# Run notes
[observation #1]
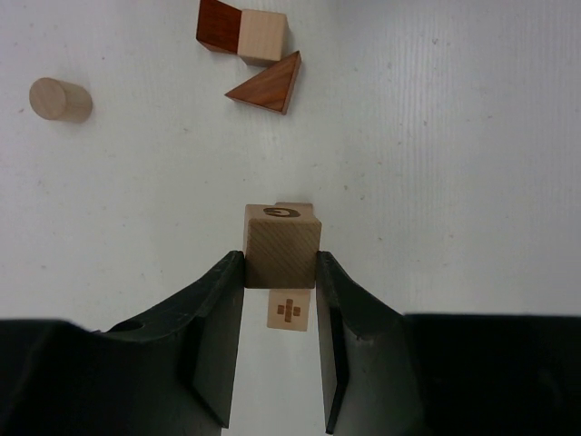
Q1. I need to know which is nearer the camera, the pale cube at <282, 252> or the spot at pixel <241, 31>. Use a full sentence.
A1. Between the spot at pixel <241, 31> and the pale cube at <282, 252>, the nearer to the camera turns out to be the pale cube at <282, 252>.

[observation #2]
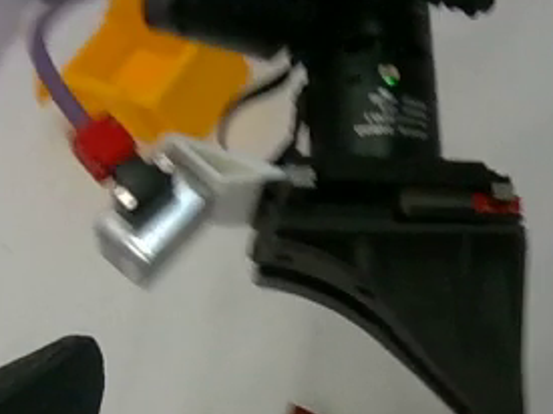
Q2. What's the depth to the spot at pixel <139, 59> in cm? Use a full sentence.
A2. Along the camera's viewing axis, the spot at pixel <139, 59> is 79.8 cm out.

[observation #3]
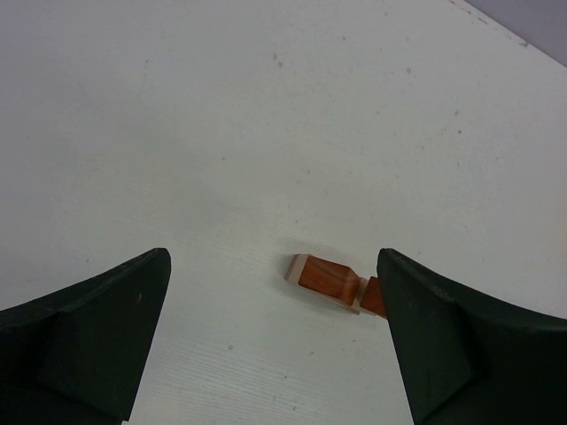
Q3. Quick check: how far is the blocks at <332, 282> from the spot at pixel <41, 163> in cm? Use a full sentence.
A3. The distance of the blocks at <332, 282> from the spot at pixel <41, 163> is about 28.5 cm.

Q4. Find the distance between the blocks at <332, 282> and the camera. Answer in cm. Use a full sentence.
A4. From where the picture was taken, the blocks at <332, 282> are about 31.7 cm away.

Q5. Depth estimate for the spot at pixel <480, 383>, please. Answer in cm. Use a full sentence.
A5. The distance between the lens and the spot at pixel <480, 383> is 7.4 cm.

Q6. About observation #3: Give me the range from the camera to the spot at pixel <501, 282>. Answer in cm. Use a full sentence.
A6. The spot at pixel <501, 282> appears at a camera distance of 46.5 cm.

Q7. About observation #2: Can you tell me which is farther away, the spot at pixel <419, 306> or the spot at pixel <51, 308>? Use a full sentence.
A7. From the camera's viewpoint, the farther of the spot at pixel <419, 306> and the spot at pixel <51, 308> is the spot at pixel <51, 308>.

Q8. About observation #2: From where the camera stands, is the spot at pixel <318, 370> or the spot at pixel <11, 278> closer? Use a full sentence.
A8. Of the spot at pixel <11, 278> and the spot at pixel <318, 370>, the one nearer the lens is the spot at pixel <318, 370>.

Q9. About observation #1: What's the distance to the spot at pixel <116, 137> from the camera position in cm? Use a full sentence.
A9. The scene depth at the spot at pixel <116, 137> is 28.5 cm.

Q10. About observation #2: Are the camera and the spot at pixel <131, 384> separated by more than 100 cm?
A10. No

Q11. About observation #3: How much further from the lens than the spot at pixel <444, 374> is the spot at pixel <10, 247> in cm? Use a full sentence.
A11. The distance from the camera to the spot at pixel <10, 247> exceeds that to the spot at pixel <444, 374> by 20.3 cm.

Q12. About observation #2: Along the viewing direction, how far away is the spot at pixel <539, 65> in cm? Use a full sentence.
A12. The spot at pixel <539, 65> lies at roughly 62.7 cm from the camera.

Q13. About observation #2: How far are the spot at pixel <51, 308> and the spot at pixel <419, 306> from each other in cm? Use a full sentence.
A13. A string stretched from the spot at pixel <51, 308> to the spot at pixel <419, 306> would measure 42.7 cm.

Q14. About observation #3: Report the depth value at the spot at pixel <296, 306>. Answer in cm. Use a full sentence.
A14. The range from the camera to the spot at pixel <296, 306> is 36.5 cm.

